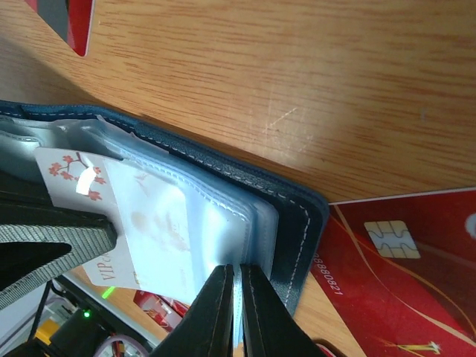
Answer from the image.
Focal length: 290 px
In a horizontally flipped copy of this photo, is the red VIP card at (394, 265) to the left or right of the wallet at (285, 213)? left
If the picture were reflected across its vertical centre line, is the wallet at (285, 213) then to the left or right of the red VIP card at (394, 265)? right
